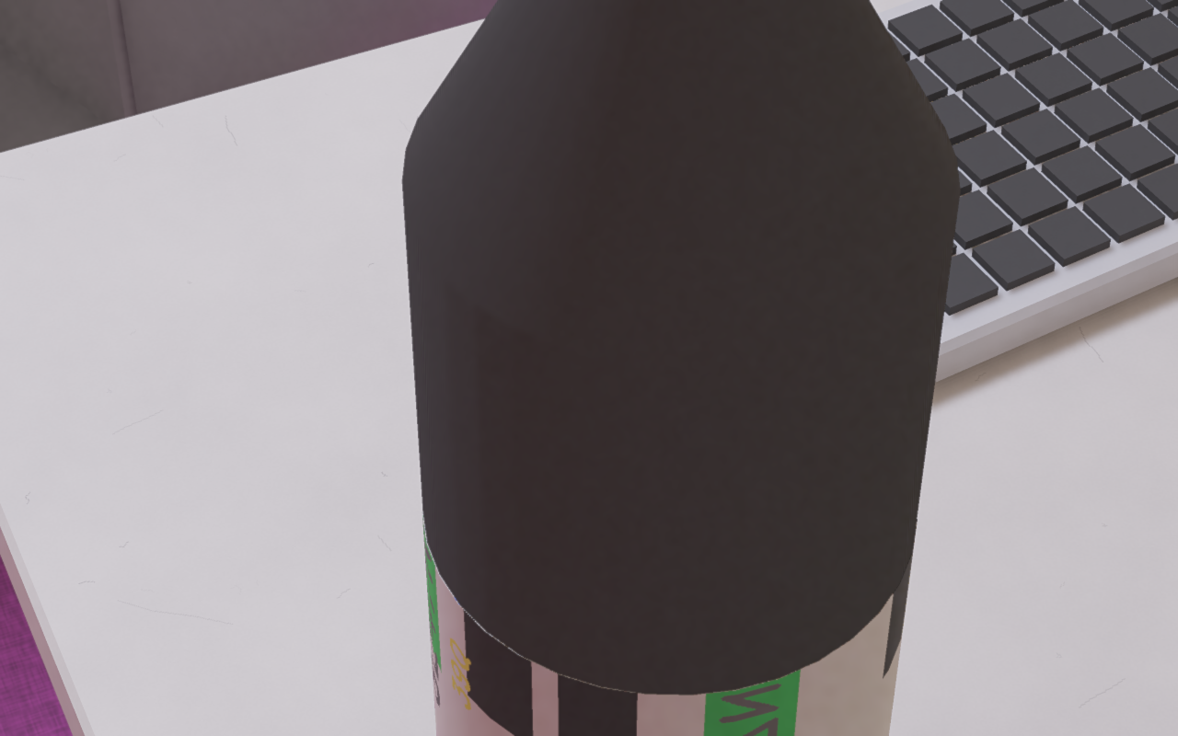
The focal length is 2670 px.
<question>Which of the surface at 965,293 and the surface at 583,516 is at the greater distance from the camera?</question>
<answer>surface at 965,293</answer>
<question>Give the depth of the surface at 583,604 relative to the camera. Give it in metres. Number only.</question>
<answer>0.433</answer>
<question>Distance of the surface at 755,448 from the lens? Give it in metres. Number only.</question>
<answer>0.405</answer>
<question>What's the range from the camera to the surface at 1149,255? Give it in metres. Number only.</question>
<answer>0.731</answer>
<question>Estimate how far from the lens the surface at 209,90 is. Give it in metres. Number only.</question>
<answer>1.598</answer>
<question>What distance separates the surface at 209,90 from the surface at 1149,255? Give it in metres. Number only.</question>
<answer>0.956</answer>
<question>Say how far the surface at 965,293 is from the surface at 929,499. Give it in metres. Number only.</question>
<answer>0.063</answer>
